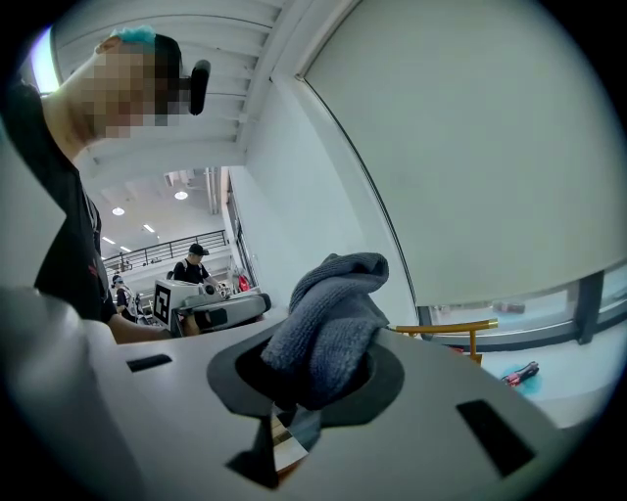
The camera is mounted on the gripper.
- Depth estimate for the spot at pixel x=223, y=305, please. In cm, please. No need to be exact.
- 16 centimetres
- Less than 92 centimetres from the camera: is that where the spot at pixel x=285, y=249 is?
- No
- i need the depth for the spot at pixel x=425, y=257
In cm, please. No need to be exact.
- 59 centimetres
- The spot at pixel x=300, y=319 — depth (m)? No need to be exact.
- 0.07 metres
